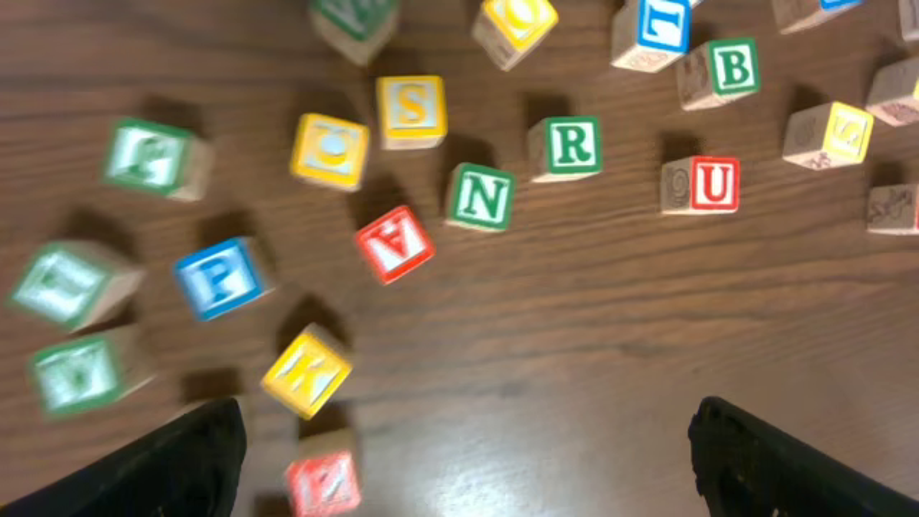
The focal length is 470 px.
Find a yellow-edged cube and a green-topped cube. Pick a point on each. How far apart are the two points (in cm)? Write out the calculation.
Yellow-edged cube: at (409, 95), depth ≈ 22.7 cm
Green-topped cube: at (161, 160), depth ≈ 20.8 cm
Difference across the image ≈ 11.5 cm
Depth difference = 22.7 − 20.8 = 1.9 cm
Straight-line distance = √(difference across the image² + depth difference²) = √(11.5² + 1.9²) = 11.7 cm
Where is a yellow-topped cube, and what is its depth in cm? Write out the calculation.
Pixel: (333, 141)
Edge pixels: (296, 143), (365, 160)
Apparent size = √((365 − 296)² + (160 − 143)²) = 71 px
Actual size ≈ 3.3 cm
Depth = focal length × actual size / apparent size = 470 × 3.3 / 71 = 21.8 cm
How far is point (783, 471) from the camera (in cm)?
6.9
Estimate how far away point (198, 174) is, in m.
0.230
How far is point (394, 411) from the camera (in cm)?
26.2
